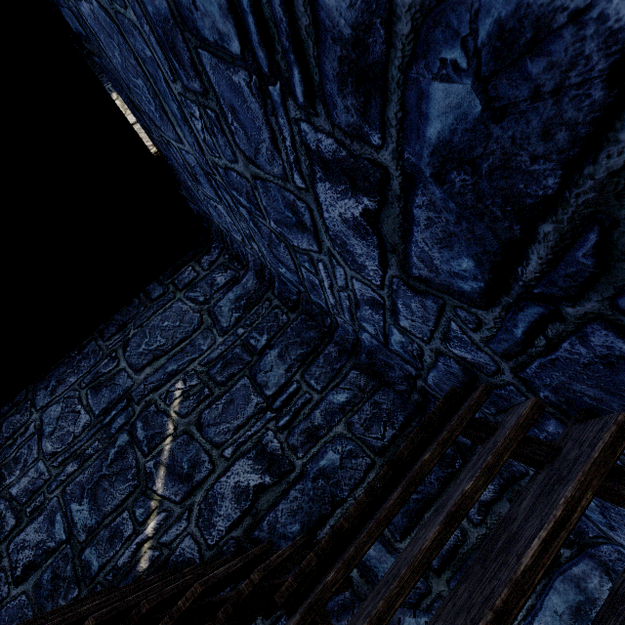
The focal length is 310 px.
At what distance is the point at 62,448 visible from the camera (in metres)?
4.43

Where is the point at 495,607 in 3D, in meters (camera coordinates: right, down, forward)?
(0.59, 0.95, 1.00)

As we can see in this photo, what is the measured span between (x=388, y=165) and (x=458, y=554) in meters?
3.67

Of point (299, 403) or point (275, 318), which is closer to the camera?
point (299, 403)

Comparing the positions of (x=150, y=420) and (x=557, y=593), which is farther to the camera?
(x=150, y=420)

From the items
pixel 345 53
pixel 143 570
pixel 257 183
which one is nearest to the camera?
pixel 345 53

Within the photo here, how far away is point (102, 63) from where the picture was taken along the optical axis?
3350 mm

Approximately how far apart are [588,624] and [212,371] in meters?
4.64

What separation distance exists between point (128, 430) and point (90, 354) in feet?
5.21

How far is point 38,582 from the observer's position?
3713 mm

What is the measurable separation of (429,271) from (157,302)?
192 inches

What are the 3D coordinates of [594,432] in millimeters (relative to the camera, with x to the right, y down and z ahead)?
(1118, 475, 1240)

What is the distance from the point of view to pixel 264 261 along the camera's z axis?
178 inches

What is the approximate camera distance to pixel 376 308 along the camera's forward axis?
2645 mm

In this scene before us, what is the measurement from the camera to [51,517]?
4031 mm

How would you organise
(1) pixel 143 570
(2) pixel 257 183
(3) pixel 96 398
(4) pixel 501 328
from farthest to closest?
(3) pixel 96 398 → (1) pixel 143 570 → (2) pixel 257 183 → (4) pixel 501 328

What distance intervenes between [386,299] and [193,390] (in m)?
3.29

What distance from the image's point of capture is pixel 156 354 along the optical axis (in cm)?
485

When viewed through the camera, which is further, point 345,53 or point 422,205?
point 422,205

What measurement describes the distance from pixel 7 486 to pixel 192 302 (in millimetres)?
3533

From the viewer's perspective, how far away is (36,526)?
4012 mm

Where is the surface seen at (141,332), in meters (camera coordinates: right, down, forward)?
(-2.79, 0.33, 5.09)

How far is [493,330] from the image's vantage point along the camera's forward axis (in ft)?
5.42
